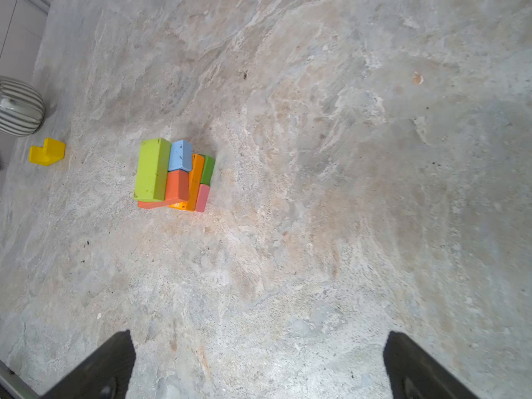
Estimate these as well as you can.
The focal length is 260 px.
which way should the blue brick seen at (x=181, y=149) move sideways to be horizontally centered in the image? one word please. right
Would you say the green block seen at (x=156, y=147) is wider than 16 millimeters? yes
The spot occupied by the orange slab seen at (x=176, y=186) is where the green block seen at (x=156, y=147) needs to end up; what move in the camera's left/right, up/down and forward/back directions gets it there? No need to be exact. 21 millimeters to the right, 37 millimeters down, 1 millimeter back
